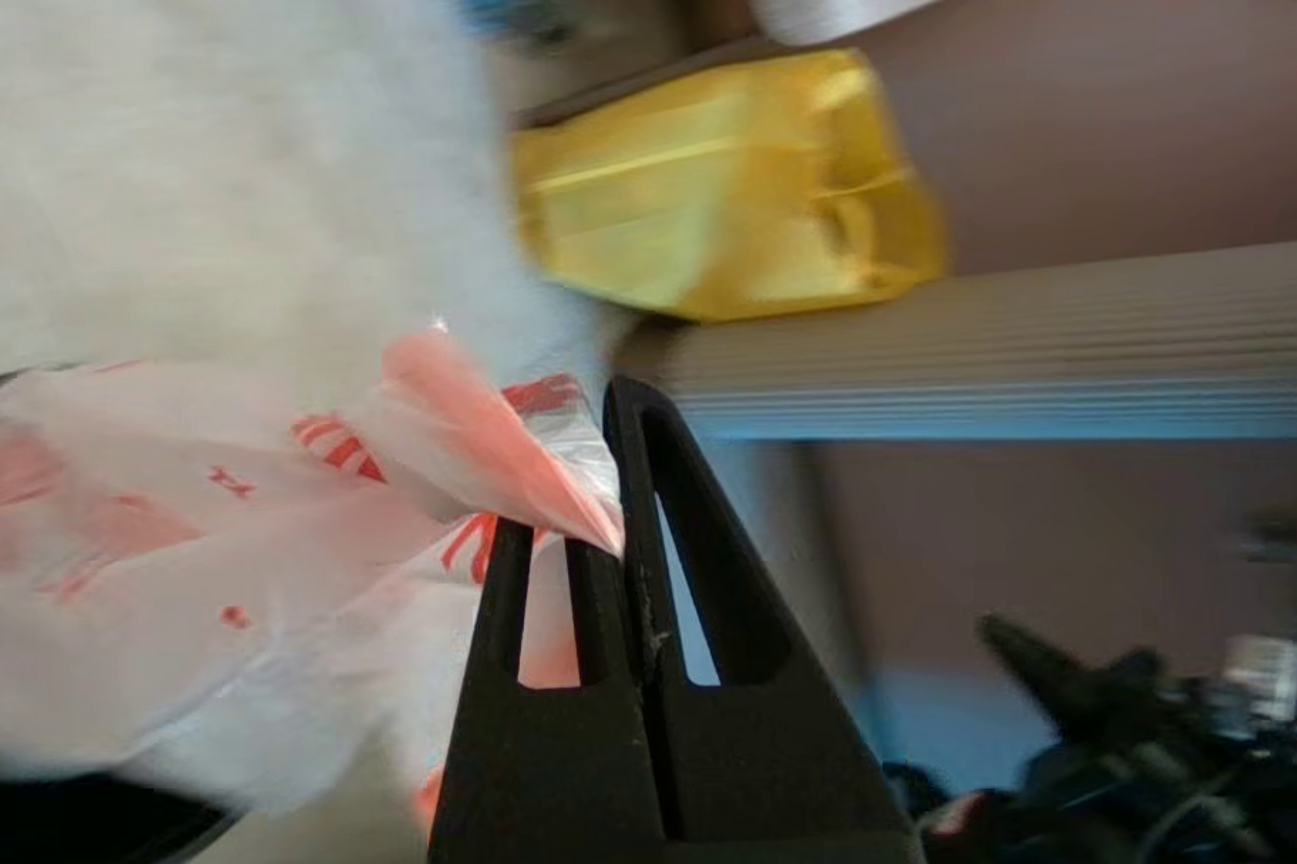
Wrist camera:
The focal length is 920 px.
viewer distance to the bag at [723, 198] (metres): 0.868
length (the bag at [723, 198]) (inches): 15.1
